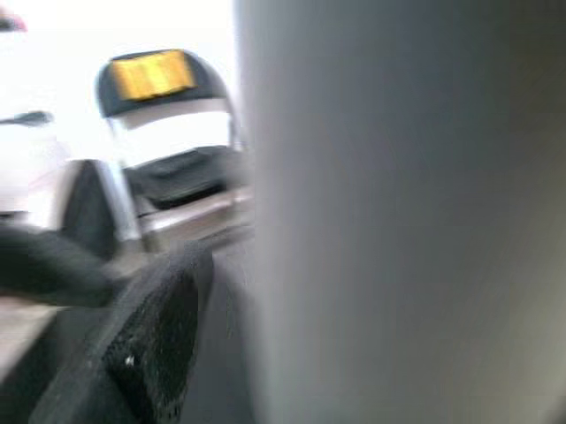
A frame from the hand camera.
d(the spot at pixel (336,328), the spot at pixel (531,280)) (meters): 0.034
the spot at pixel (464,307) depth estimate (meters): 0.061
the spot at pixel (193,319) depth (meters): 0.081
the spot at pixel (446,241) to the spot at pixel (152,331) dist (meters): 0.051
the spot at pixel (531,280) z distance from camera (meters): 0.061
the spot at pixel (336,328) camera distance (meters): 0.063
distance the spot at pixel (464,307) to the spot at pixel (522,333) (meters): 0.014
